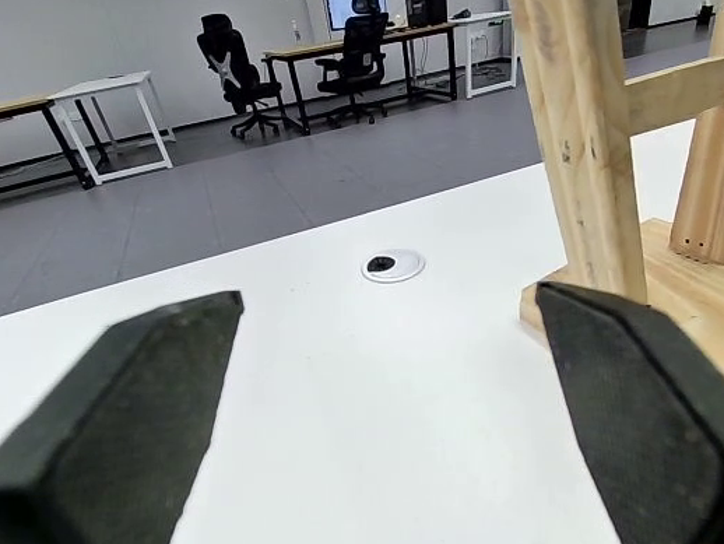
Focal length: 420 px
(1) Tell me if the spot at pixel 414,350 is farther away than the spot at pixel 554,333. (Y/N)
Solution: Y.
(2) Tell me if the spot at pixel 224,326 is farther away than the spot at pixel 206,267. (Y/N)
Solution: N.
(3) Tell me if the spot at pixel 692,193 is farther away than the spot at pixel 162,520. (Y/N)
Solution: Y.
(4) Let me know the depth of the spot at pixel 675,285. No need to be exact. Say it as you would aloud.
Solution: Thirty centimetres.
